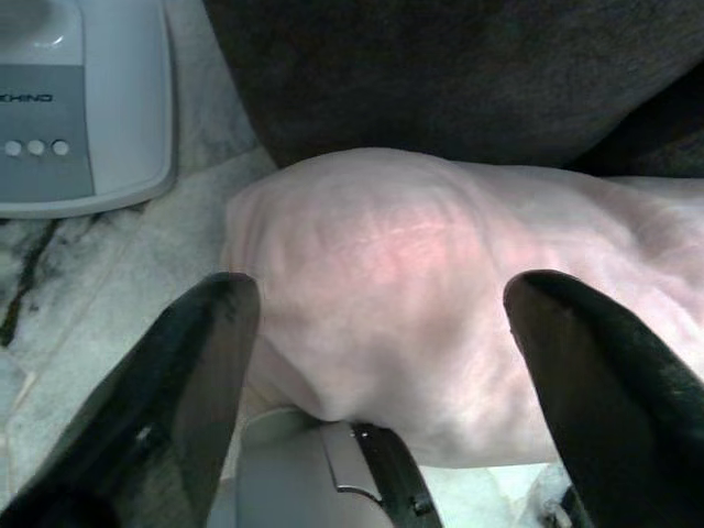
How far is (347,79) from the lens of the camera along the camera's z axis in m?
0.20

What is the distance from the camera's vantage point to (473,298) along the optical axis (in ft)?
0.54

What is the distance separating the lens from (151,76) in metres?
0.47

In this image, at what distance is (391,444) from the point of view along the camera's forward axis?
0.18 metres

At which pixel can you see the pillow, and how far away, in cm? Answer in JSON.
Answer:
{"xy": [440, 298], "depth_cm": 15.9}

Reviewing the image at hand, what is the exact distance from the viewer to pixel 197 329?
0.229 ft

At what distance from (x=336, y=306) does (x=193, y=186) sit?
39.3 centimetres

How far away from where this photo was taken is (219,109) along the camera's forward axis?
51.6cm

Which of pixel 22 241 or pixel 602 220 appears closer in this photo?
pixel 602 220

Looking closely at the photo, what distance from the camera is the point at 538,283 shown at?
0.09 m

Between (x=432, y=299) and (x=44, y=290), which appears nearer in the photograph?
(x=432, y=299)

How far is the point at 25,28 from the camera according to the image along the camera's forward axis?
417 millimetres

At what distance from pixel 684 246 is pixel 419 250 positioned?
0.472ft

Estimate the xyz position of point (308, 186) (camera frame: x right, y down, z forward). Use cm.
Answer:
(-1.7, -2.8, 16.8)

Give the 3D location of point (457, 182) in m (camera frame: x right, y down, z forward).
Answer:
(0.041, -0.032, 0.179)

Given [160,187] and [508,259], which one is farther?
[160,187]

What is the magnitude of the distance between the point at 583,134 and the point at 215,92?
1.351 ft

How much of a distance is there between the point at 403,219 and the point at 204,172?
1.304 feet
